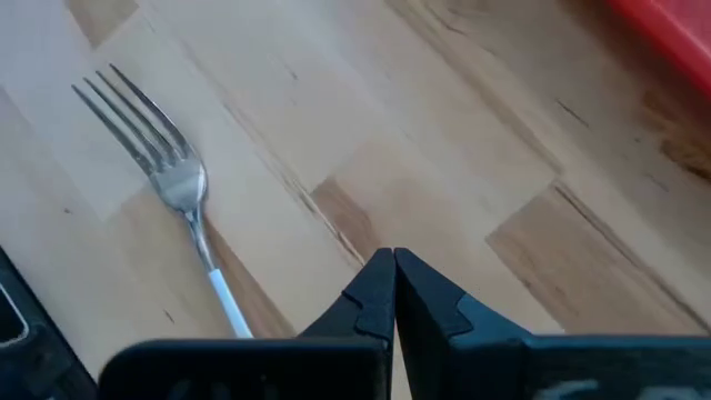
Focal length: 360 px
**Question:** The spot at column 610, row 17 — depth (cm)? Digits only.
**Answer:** 14.7

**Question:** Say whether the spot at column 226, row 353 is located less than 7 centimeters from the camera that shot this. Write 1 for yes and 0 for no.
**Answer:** 1

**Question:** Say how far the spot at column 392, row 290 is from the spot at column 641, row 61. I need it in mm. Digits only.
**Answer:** 147

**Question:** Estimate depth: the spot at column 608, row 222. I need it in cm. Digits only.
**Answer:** 14.6

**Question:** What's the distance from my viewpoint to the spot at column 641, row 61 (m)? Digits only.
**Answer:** 0.145

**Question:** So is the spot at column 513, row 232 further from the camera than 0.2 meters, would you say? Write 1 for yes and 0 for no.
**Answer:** 0

